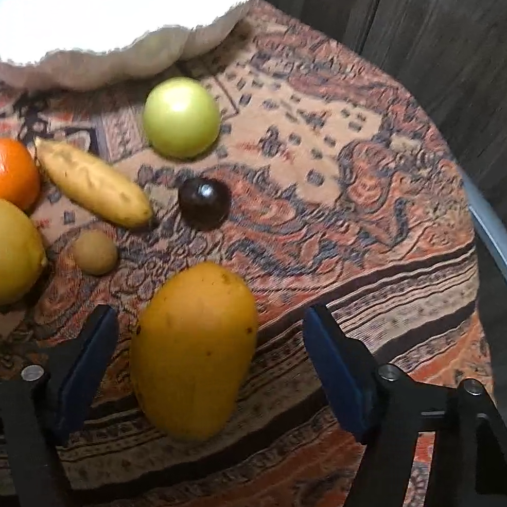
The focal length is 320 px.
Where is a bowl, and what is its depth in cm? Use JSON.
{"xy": [89, 25], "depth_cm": 28.5}
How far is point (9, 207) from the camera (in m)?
0.130
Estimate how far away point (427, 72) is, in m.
0.259
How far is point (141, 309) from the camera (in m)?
0.150
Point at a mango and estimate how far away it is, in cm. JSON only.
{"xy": [195, 335], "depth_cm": 11.2}
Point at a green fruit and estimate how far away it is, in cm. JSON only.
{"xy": [180, 116], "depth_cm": 17.1}
